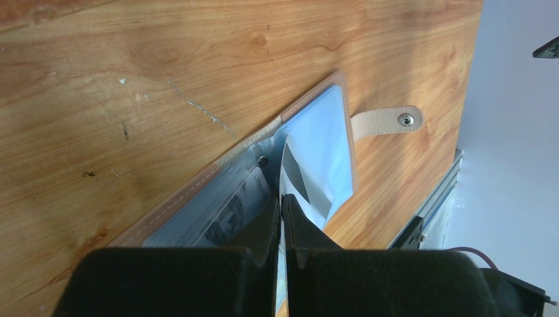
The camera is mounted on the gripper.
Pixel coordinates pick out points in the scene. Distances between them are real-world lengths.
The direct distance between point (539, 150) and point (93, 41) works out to 61.1 cm.
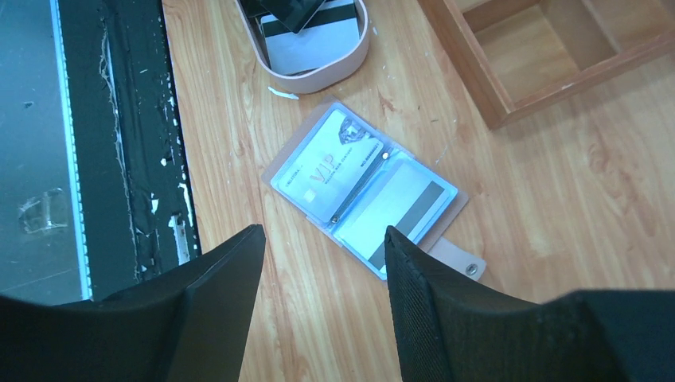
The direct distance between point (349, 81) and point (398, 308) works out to 25.7 cm.
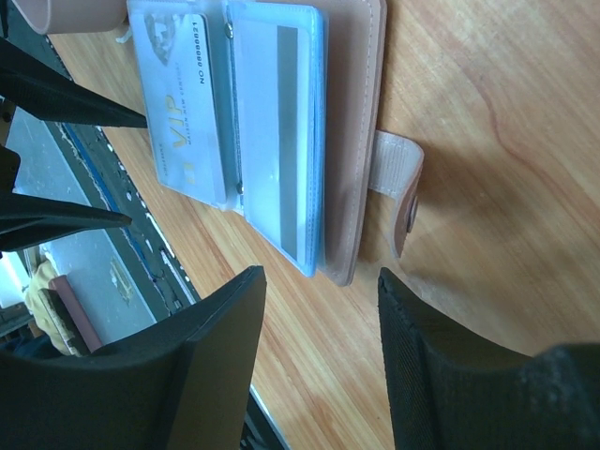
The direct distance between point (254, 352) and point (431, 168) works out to 8.2 cm.
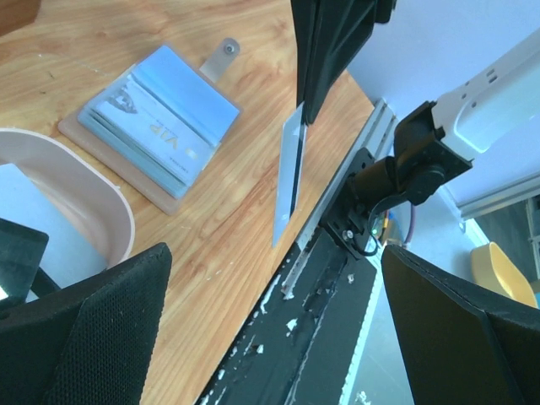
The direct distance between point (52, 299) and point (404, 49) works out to 70.8 cm.
